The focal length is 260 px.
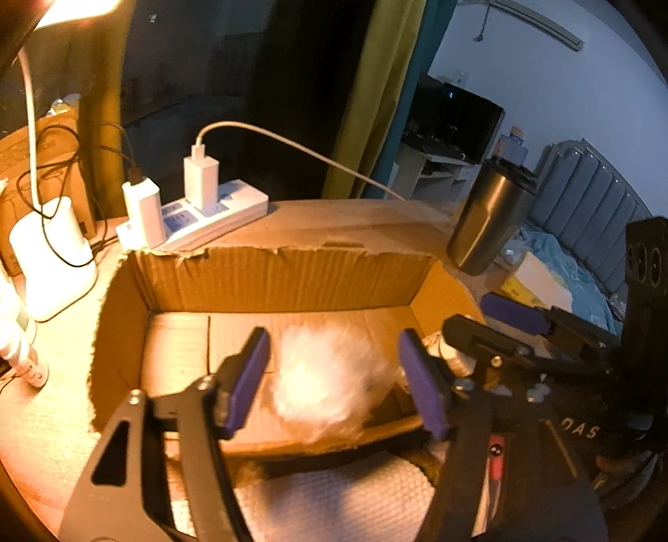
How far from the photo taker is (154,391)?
0.134m

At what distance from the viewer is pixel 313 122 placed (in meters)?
0.768

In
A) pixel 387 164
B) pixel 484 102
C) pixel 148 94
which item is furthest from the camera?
pixel 484 102

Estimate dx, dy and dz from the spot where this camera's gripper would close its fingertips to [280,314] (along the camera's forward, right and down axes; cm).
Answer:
(8.4, -4.4, 0.4)

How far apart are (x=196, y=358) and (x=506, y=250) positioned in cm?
50.6

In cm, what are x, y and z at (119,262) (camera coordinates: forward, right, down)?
(12.8, -14.2, -0.5)

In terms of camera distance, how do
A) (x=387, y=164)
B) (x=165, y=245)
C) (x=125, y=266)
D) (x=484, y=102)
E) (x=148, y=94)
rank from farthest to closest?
(x=484, y=102) → (x=387, y=164) → (x=148, y=94) → (x=165, y=245) → (x=125, y=266)

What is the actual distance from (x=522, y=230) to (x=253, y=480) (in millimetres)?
1926

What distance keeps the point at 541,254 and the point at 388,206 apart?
1.291m

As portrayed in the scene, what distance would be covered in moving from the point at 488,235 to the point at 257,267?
28.7 centimetres

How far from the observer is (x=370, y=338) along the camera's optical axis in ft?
0.715

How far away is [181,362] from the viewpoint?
15.7cm

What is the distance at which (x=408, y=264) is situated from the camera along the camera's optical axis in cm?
21.9

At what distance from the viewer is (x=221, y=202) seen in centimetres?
28.4

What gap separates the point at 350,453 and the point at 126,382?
15.6 centimetres

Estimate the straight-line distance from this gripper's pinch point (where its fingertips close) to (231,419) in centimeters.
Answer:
7.4

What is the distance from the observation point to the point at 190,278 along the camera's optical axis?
6.62 inches

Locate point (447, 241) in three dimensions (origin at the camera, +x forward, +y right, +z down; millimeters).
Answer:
(394, 191, -47)

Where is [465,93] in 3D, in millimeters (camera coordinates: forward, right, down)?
(1191, 857, -1138)

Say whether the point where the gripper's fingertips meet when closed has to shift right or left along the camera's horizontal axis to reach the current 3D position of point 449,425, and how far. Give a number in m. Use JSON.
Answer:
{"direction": "right", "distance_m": 0.035}

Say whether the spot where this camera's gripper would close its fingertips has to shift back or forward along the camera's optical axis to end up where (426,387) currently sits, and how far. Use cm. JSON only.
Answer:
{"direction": "back", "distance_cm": 5.1}

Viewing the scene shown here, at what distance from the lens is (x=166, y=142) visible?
47.8 centimetres

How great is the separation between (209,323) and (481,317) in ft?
0.714

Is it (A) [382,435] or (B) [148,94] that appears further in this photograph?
(B) [148,94]

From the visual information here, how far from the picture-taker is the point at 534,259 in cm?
29.9

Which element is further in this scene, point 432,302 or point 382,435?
point 432,302

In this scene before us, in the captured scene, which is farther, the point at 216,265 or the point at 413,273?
the point at 413,273
